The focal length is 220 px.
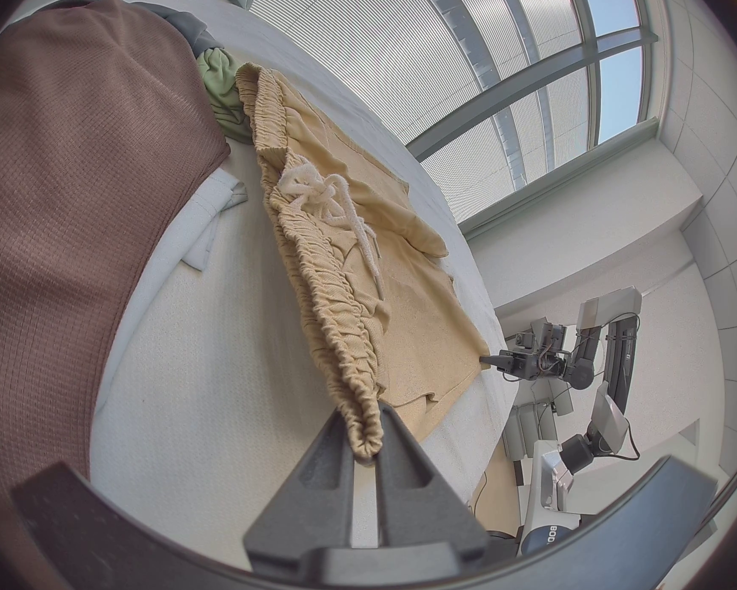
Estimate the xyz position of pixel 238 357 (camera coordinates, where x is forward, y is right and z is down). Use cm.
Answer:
(11.1, -7.4, 3.6)

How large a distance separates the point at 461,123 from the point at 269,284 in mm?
1603

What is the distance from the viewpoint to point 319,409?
0.136 metres

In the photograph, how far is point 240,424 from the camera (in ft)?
0.315

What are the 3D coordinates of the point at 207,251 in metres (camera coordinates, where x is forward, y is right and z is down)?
(0.116, -0.100, -0.027)

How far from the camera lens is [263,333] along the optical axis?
0.130 m

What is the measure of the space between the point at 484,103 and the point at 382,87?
67.3cm

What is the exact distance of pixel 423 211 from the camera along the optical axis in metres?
0.626

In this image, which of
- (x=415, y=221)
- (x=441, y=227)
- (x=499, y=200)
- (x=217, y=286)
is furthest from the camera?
(x=499, y=200)

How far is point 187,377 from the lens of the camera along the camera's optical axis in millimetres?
85

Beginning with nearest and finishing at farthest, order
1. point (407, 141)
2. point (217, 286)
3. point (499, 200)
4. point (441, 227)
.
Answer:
point (217, 286), point (441, 227), point (407, 141), point (499, 200)

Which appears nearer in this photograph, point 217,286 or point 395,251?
point 217,286

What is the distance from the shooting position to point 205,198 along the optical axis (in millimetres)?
114

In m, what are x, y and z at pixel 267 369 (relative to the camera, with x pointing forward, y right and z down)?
(0.122, -0.061, 0.045)

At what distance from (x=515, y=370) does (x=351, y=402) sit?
1.432ft

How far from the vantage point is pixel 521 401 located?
82.72 inches

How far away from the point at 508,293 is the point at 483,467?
1.882 meters

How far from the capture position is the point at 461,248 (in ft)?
3.076

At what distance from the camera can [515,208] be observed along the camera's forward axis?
1758 mm

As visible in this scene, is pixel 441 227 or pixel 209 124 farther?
pixel 441 227

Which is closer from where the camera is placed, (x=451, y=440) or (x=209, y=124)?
(x=209, y=124)

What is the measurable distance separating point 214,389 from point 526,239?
91.96 inches

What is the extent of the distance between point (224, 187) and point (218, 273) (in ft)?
0.214
